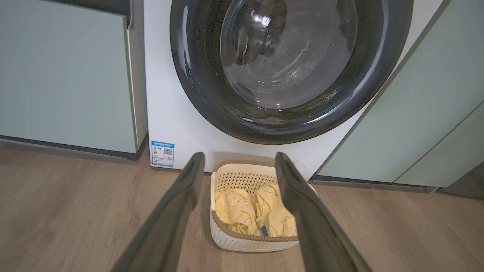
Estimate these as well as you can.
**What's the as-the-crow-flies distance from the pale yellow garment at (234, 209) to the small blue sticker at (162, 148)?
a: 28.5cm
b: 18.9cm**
a

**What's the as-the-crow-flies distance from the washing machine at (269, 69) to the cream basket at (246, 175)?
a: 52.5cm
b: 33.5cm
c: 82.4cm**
b

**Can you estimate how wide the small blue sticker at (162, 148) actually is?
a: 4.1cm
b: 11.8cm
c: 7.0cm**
c

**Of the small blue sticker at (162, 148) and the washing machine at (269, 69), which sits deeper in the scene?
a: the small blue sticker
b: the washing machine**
a

